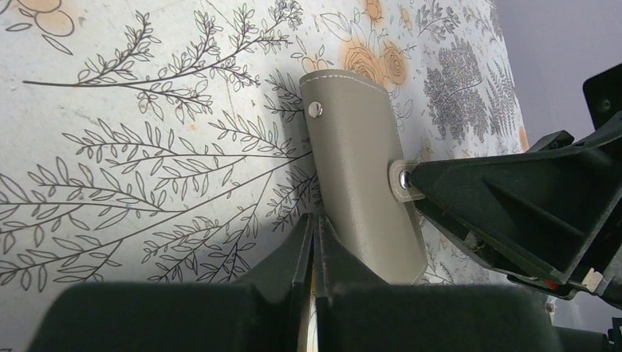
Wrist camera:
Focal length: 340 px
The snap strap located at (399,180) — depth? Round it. Around 17 centimetres.
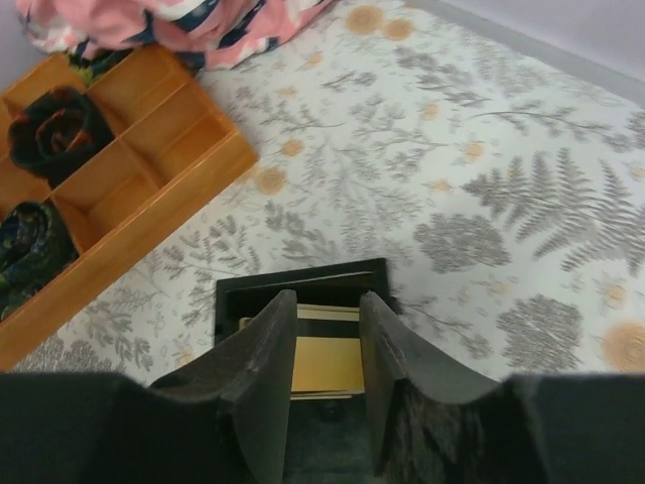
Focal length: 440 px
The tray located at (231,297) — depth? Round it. Around 30 centimetres.
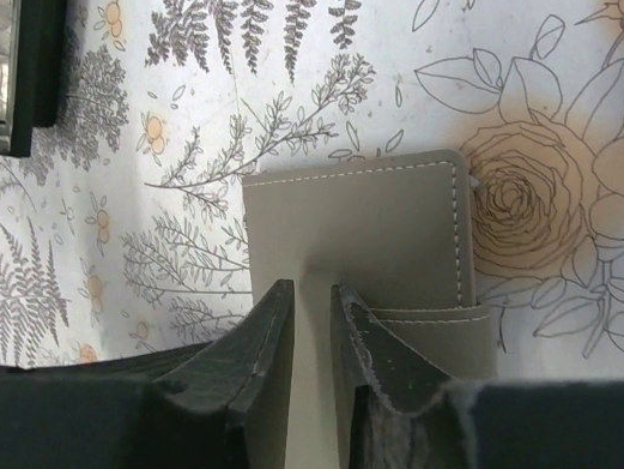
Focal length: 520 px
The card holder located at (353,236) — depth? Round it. Around 15 centimetres.
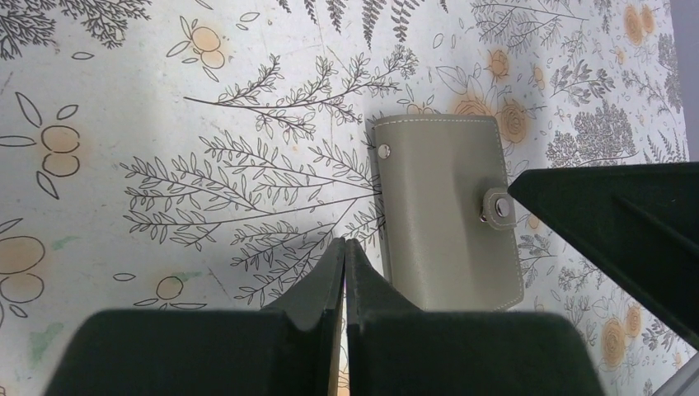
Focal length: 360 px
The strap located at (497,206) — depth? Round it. Around 17 centimetres.
